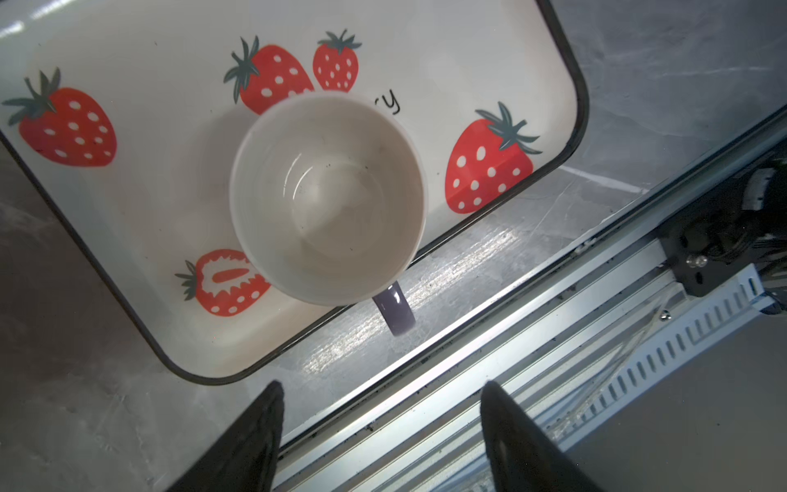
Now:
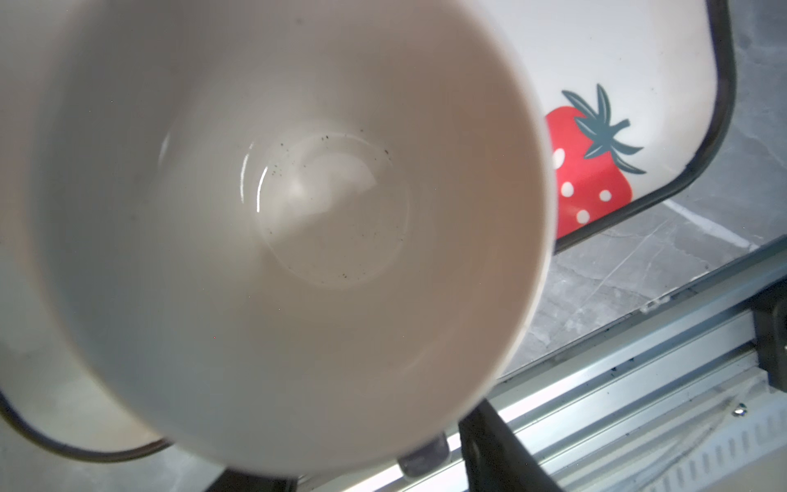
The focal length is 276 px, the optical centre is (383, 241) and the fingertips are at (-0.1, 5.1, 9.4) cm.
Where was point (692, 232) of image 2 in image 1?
[593, 187]
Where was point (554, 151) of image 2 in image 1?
[477, 148]
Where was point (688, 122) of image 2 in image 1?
[563, 114]
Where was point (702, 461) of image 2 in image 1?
[647, 362]
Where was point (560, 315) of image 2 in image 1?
[506, 260]
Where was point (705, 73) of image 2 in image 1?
[566, 81]
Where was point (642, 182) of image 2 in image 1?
[540, 158]
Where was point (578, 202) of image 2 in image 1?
[499, 179]
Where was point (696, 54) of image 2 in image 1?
[558, 71]
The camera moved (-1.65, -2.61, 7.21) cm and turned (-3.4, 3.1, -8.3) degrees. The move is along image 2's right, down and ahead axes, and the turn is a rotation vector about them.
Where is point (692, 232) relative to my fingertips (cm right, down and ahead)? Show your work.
In image 1: (593, 187)
Lens distortion: small
Without the rotation = (593, 187) rotated by (3.4, -3.1, 8.3) degrees = (579, 201)
Shift in x = 579 - 692 = -113 px
Pixels from centre = 579 - 383 = 196 px
Depth = (focal length * move right - pixels from centre * move ahead) / shift = (276 * (-1.65) - 196 * 7.21) / (-113) = (-455.4 - 1413.16) / (-113) = -1868.56 / (-113) = 16.5 cm
Right of the camera = (x - centre x) * depth / focal length = (692 - 383) * 16.5 / 276 = 18.5 cm
Down from the camera = (y - centre y) * depth / focal length = (232 - 241) * 16.5 / 276 = -0.5 cm
Offset = (right, down, depth) - fingertips = (18.5, -0.5, 16.5) - (-0.1, 5.1, 9.4) = (18.6, -5.6, 7.1) cm
Between the fingers? no
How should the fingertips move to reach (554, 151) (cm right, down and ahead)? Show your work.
In image 1: (477, 148)
Lens distortion: small
Without the rotation = (477, 148) rotated by (3.4, -3.1, 8.3) degrees = (476, 145)
Shift in x = 476 - 554 = -78 px
Pixels from centre = 476 - 383 = 93 px
Depth = (focal length * move right - pixels from centre * move ahead) / shift = (276 * (-1.65) - 93 * 7.21) / (-78) = (-455.4 - 670.53) / (-78) = -1125.93 / (-78) = 14.4 cm
Right of the camera ~ 8.9 cm
Down from the camera ~ -4.4 cm
Offset = (right, down, depth) - fingertips = (8.9, -4.4, 14.4) - (-0.1, 5.1, 9.4) = (9.0, -9.5, 5.0) cm
Between the fingers? no
